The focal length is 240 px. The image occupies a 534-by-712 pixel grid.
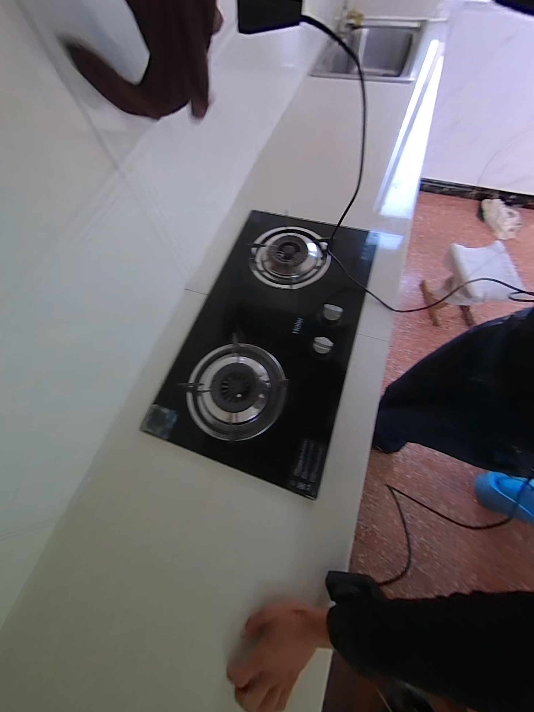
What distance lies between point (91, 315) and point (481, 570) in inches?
64.01

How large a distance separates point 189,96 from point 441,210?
1884 mm

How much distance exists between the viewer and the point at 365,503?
3.458 ft

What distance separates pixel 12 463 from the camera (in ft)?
1.36

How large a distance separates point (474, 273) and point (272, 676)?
148.2 cm

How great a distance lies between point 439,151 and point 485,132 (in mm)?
213

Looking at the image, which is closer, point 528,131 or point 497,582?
point 497,582

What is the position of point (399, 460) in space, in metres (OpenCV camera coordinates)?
(0.621, 0.489, 1.114)

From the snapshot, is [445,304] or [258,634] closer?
[258,634]

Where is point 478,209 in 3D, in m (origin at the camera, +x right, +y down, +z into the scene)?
(1.405, -0.975, 1.576)

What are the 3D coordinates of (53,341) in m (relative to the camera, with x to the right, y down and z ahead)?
(-0.503, -0.034, 0.558)

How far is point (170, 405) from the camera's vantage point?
538mm

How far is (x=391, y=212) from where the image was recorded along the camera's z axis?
1885 mm

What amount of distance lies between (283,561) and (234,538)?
11.0 centimetres

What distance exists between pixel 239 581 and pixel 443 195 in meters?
2.31

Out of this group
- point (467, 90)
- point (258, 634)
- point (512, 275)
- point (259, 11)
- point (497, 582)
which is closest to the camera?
point (259, 11)

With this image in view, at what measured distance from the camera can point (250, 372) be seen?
537 mm

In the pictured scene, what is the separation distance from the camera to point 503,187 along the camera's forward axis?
1555mm

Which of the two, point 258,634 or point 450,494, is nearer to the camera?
point 258,634

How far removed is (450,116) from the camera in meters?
1.33

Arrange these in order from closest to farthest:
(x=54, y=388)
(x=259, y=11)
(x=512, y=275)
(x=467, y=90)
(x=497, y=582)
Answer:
1. (x=259, y=11)
2. (x=54, y=388)
3. (x=497, y=582)
4. (x=512, y=275)
5. (x=467, y=90)

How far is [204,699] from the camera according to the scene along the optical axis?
33.2 cm

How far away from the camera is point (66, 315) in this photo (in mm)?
588
